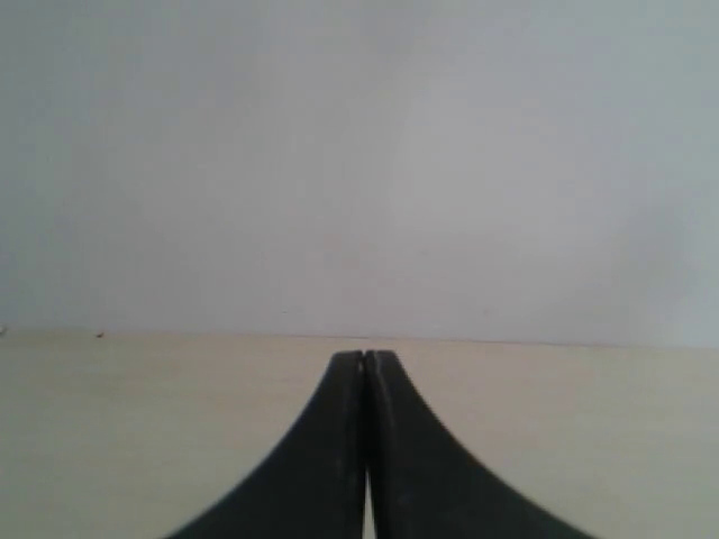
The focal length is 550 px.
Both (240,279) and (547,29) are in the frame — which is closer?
(547,29)

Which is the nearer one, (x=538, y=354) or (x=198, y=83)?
(x=198, y=83)

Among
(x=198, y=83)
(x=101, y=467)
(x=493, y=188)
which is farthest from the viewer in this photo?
(x=493, y=188)

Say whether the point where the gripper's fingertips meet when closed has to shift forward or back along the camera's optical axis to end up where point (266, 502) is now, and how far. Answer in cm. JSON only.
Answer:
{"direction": "back", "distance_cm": 5.4}

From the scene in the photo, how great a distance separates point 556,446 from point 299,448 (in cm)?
52.5

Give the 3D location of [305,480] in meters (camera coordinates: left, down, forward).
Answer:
(0.007, 0.030, 0.071)

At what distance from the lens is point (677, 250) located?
2.288 feet

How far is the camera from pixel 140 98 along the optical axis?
1.966 feet

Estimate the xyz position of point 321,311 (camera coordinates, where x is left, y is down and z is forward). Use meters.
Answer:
(0.045, 0.084, 0.696)

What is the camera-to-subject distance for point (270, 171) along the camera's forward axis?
63.4 cm

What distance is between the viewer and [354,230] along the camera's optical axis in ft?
2.173

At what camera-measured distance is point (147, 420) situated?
0.538 m

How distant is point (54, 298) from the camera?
26.47 inches

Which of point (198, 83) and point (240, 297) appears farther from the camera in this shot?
point (240, 297)

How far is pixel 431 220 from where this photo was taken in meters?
0.663

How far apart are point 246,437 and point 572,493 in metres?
0.292

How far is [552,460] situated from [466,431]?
0.080 m

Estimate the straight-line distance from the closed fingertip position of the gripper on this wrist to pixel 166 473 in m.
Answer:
0.423

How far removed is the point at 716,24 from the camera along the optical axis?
2.000 feet

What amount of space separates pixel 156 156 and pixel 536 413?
1.633ft

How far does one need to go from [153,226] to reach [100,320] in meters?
0.143

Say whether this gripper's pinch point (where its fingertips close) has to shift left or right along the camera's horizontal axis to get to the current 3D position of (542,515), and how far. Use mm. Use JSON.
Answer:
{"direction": "right", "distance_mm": 19}

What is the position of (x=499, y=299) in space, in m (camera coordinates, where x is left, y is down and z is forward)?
(-0.181, 0.070, 0.705)

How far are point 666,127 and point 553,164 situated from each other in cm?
13.4

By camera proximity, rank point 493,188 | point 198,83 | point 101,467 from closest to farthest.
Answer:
point 101,467
point 198,83
point 493,188

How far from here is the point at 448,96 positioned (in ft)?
2.024

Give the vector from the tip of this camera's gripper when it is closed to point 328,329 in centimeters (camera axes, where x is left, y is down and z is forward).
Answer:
(3.9, 7.7, 58.6)
